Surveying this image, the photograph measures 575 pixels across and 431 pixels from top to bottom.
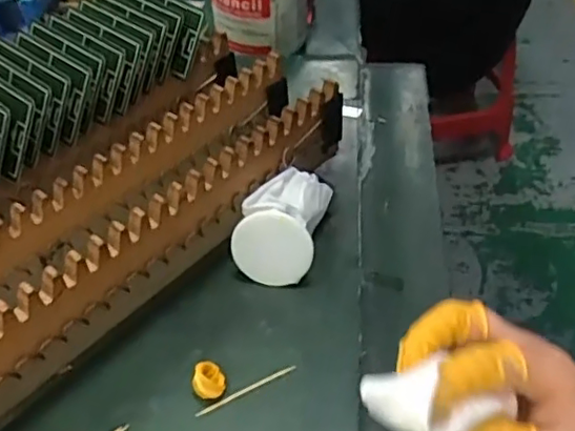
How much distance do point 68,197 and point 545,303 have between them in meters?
1.163

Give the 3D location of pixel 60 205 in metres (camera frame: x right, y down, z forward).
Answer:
(-0.135, -0.006, 0.393)

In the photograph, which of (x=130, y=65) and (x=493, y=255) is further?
(x=493, y=255)

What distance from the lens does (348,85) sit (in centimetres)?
60.2

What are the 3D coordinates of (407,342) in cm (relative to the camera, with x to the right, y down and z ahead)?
(5.6, 5.9, 29.8)

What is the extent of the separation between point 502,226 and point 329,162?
1.096 m

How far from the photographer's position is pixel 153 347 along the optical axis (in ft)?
1.285

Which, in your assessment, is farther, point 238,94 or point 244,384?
point 238,94

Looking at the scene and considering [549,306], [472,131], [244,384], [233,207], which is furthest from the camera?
[472,131]

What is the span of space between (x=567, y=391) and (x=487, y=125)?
1.396 metres

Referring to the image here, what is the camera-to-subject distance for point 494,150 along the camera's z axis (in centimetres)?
165.2

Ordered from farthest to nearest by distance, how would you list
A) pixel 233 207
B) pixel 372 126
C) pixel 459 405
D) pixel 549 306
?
pixel 549 306
pixel 372 126
pixel 233 207
pixel 459 405

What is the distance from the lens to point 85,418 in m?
0.361

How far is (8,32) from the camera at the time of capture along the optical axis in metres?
0.592

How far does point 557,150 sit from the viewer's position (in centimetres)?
169.2

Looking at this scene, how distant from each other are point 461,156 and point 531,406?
1.431 m

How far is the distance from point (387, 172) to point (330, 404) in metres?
0.224

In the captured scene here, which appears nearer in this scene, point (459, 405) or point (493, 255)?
point (459, 405)

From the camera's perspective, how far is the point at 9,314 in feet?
1.075

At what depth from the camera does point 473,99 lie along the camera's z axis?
1857 millimetres

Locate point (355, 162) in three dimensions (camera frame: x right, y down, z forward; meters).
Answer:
(0.056, -0.043, 0.521)

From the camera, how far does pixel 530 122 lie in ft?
5.788
